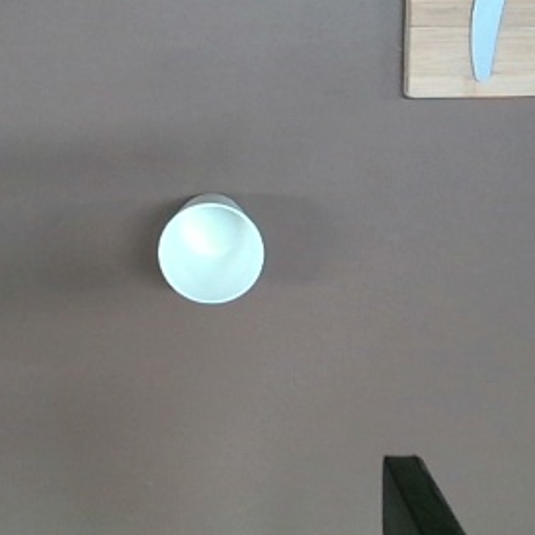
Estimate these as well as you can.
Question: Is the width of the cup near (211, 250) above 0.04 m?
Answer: yes

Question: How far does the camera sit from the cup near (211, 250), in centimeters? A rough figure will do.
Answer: 57

